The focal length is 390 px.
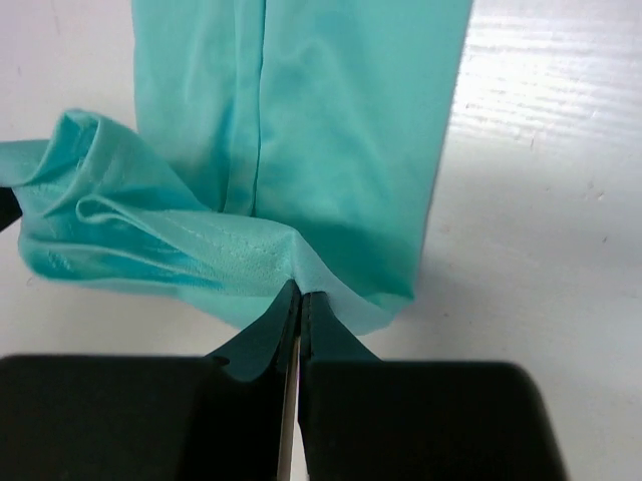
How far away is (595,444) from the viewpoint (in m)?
0.221

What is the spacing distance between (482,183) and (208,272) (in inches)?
5.92

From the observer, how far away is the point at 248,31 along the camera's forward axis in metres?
0.239

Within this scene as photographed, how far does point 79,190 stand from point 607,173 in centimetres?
24.6

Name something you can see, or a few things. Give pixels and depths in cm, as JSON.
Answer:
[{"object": "teal cloth", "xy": [302, 131], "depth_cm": 24.0}]

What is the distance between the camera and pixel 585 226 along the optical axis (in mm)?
199

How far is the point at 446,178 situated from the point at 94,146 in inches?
6.88

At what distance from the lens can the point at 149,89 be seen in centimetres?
28.3

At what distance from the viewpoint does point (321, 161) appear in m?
0.240

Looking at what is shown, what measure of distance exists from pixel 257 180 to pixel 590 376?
8.91 inches

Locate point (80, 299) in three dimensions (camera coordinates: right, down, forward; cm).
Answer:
(-23.3, 5.1, 37.7)

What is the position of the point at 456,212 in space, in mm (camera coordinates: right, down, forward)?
(77, -19, 222)

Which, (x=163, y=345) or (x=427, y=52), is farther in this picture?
(x=163, y=345)

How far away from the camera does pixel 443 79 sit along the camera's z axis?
0.209 m

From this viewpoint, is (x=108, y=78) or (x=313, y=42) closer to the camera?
(x=313, y=42)

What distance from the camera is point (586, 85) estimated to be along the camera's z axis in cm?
18.5

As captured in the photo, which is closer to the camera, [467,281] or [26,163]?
[26,163]

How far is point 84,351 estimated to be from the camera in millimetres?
395
